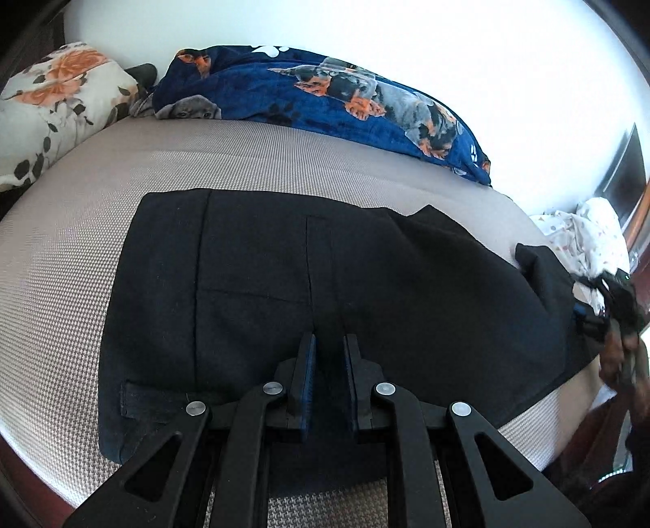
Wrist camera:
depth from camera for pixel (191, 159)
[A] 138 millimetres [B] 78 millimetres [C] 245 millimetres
C
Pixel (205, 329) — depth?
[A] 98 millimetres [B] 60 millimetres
A
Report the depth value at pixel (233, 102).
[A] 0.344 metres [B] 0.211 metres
A
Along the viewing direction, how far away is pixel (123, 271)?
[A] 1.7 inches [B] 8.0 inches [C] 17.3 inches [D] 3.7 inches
D
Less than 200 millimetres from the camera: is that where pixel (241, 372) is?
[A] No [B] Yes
B
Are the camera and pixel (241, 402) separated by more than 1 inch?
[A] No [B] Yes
B
